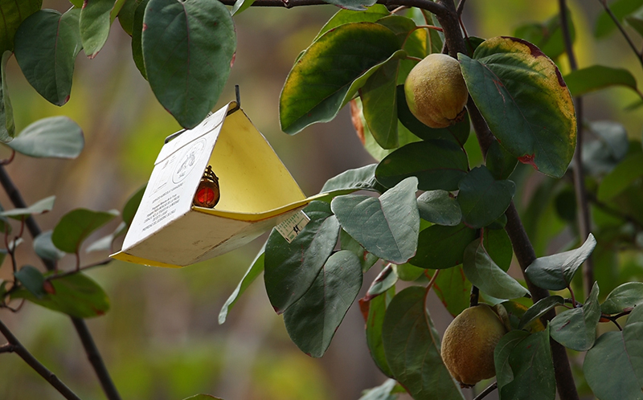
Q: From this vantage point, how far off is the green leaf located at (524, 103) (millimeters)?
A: 604 mm.
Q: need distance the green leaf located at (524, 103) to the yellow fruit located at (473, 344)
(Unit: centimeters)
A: 17.1 cm.
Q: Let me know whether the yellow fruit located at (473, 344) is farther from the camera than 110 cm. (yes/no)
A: No.
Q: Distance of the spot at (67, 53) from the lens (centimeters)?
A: 59.5 cm.
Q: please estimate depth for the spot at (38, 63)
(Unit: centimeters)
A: 59.0 cm.
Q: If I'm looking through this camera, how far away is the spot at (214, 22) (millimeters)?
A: 546 mm.
